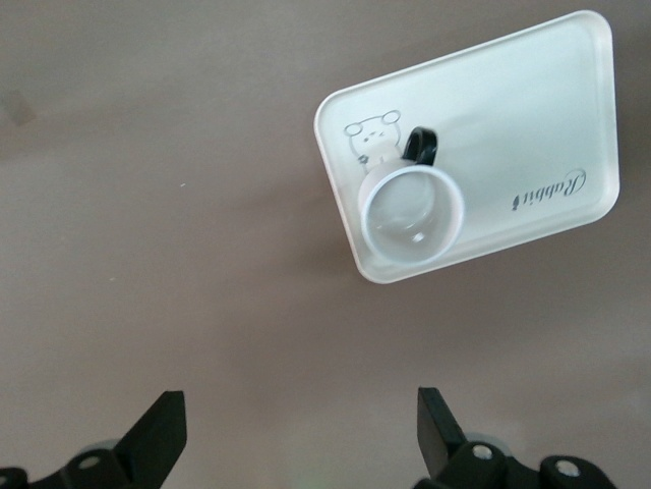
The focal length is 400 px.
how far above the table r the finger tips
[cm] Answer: 29.7
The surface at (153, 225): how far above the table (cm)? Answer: 0.0
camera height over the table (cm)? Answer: 43.1
